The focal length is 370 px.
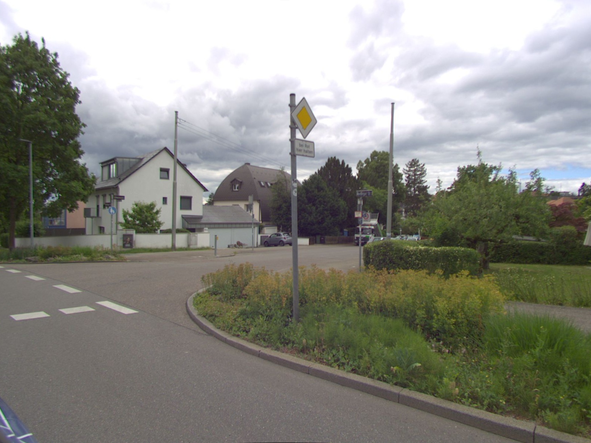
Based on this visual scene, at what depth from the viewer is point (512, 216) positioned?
12020mm

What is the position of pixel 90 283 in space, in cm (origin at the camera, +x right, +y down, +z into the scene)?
(-584, 172, 1037)

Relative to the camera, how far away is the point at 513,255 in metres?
21.3

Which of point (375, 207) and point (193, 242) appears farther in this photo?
point (375, 207)

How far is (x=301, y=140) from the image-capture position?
5157mm

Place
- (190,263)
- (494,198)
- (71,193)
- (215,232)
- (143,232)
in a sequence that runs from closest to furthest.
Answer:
1. (494,198)
2. (190,263)
3. (71,193)
4. (143,232)
5. (215,232)

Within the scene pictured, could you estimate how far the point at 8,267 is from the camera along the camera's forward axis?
15871mm

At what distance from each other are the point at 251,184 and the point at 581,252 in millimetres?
37903

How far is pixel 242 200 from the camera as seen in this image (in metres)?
50.7

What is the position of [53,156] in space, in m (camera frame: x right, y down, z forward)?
(-17.10, -4.44, 25.57)

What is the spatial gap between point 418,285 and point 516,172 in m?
4.97

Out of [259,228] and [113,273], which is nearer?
[113,273]

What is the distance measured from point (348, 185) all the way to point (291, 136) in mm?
46634

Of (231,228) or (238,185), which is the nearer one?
(231,228)

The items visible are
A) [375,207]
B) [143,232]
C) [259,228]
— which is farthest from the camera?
[375,207]

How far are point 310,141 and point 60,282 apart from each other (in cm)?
930

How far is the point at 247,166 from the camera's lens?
53.9m

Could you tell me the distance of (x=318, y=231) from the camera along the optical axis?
44.6m

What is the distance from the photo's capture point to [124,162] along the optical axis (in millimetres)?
34286

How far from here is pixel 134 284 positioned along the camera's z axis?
34.1 ft

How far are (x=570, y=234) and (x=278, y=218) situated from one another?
32.0 m

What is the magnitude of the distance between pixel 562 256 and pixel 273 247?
21.7 m

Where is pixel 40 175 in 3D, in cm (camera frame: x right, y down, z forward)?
(-1777, -311, 2526)
